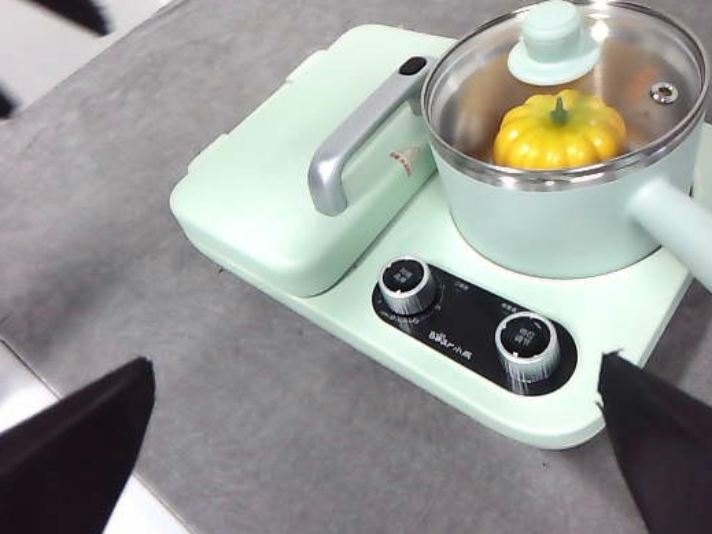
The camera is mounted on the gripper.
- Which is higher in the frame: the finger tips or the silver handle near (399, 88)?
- the silver handle near (399, 88)
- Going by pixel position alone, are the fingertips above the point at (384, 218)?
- no
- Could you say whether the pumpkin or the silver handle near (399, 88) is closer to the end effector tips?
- the pumpkin
